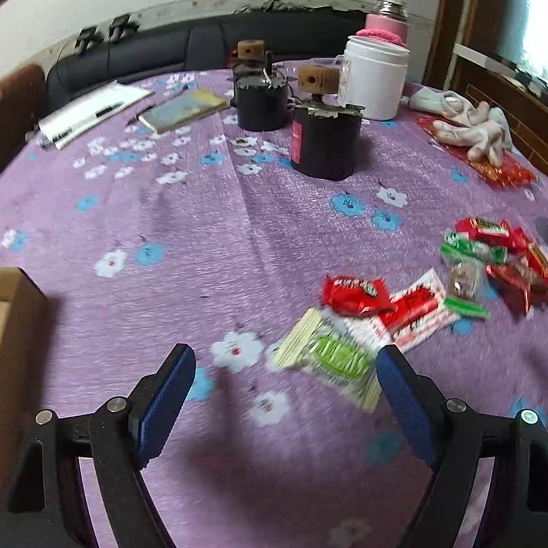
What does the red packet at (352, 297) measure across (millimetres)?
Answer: Something like 21 mm.
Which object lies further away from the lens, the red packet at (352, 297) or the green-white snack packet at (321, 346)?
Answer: The red packet, it's more distant.
